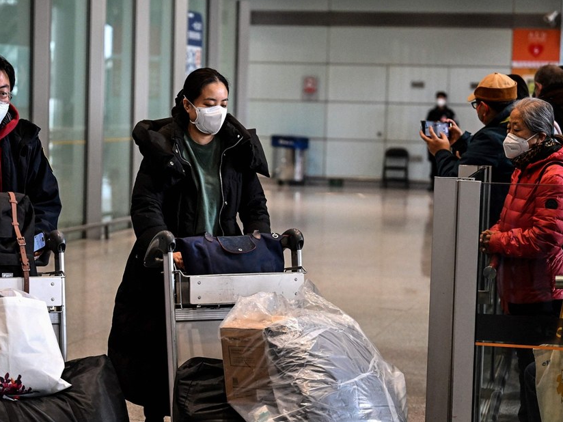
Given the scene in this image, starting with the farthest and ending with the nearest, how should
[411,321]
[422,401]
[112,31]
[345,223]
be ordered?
1. [345,223]
2. [112,31]
3. [411,321]
4. [422,401]

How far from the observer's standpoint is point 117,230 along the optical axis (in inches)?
484

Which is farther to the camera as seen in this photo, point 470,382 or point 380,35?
point 380,35

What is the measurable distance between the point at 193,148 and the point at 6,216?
0.75 meters

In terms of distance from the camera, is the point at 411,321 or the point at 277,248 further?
the point at 411,321

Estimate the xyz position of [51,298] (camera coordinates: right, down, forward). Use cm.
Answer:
(-76, 29, 334)

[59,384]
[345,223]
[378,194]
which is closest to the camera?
[59,384]

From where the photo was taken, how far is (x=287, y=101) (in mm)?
22663

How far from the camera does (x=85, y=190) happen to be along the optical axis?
1124cm

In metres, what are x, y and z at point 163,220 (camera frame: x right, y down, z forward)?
(-0.42, 0.04, 3.63)

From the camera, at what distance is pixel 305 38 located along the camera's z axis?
2238 centimetres

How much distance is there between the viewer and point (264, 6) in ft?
73.5

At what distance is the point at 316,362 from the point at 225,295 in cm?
50

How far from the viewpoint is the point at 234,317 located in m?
3.18

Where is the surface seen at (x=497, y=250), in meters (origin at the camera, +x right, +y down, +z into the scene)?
(0.68, 0.13, 3.24)

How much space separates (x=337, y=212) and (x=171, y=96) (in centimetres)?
360

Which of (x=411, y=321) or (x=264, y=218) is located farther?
(x=411, y=321)

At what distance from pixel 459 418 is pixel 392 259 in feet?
23.8

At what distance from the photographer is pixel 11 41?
31.9 feet

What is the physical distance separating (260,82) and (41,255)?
19.3m

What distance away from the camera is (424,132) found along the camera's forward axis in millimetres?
5595

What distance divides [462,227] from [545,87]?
3682 mm

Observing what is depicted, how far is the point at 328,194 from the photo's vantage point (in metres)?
19.6
